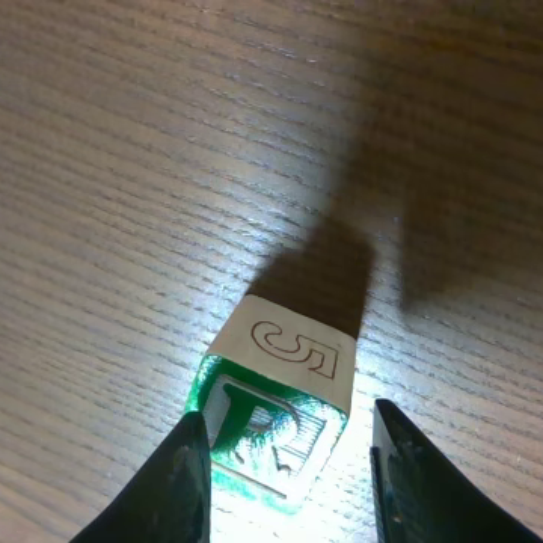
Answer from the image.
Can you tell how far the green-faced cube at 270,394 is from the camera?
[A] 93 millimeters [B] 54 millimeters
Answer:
A
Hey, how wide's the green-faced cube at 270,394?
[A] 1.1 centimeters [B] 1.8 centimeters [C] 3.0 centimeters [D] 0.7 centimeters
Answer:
C
